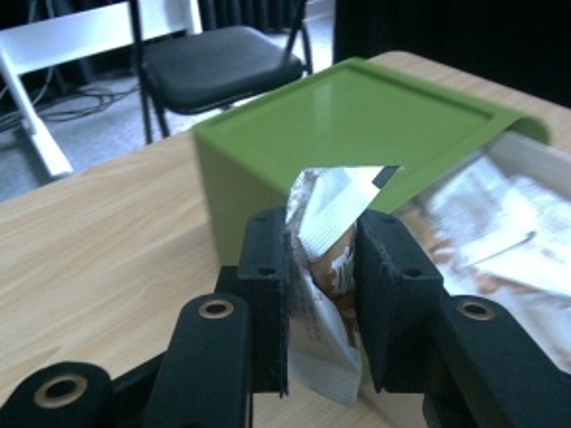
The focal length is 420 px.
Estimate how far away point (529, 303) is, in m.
0.19
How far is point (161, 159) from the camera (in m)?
0.44
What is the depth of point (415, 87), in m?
0.25
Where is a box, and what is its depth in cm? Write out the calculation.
Location: (357, 116)
Edges: (204, 191), (479, 99)
Span in the image = √((479 − 204)² + (191 − 99)²) = 290 px
Actual span ≈ 16.6 cm
Depth = focal length × actual span ÷ span in the image = 420 × 16.6 ÷ 290 = 24.0 cm
